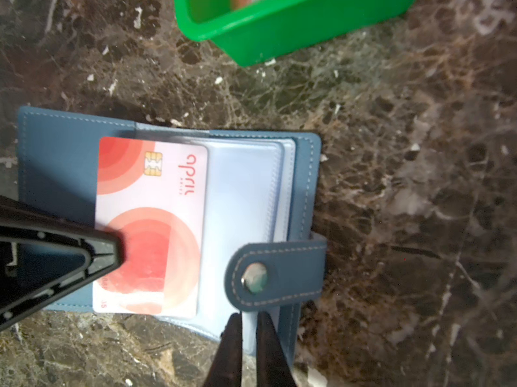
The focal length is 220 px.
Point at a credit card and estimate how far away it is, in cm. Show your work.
Position in the image: (150, 195)
Edge pixels: (142, 313), (154, 141)
Span in pixels = √((154 - 142)² + (313 - 141)²) = 172 px
Physical span ≈ 8.1 cm
Depth = focal length · physical span / span in pixels = 220 · 8.1 / 172 = 10.4 cm
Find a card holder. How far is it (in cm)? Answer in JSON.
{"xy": [59, 137], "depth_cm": 11.6}
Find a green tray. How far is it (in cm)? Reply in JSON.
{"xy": [279, 25], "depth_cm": 8.5}
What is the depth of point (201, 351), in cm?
12.4
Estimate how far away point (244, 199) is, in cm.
10.3
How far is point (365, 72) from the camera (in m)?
0.097
